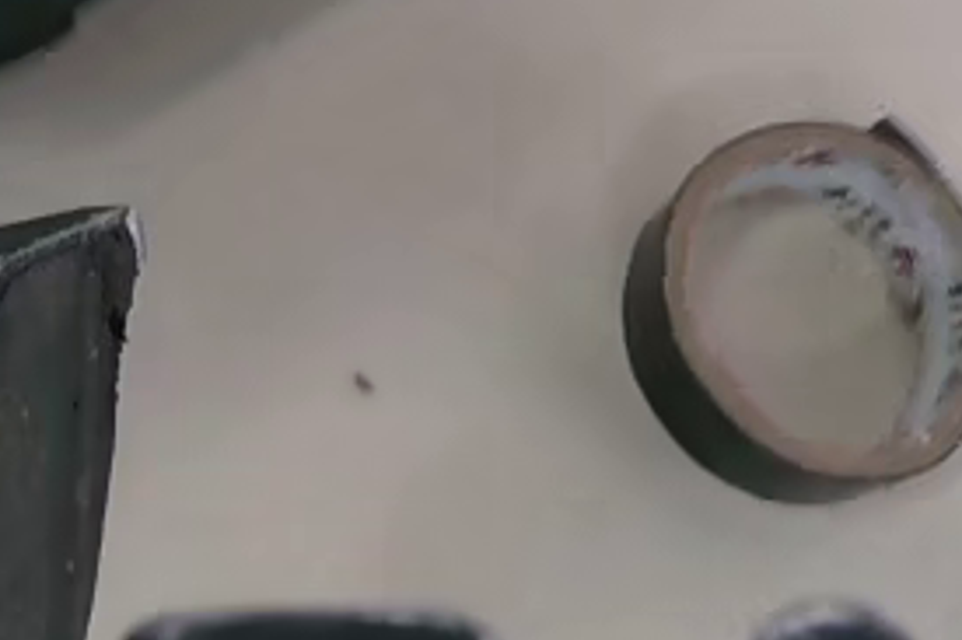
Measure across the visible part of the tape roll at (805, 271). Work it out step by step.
Actual size ≈ 5.4 cm
Opposite edges: (788, 123), (832, 498)
Apparent size = √((832 − 788)² + (498 − 123)²) = 378 px
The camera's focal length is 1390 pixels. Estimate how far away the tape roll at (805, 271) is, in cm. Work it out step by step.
Distance = focal length × actual size / apparent size = 1390 × 5.4 / 378 = 19.9 cm
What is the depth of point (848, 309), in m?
0.205
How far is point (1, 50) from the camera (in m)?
0.189
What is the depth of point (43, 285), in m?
0.083
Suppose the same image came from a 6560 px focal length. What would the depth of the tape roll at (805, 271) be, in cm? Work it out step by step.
Distance = focal length × actual size / apparent size = 6560 × 5.4 / 378 = 93.7 cm
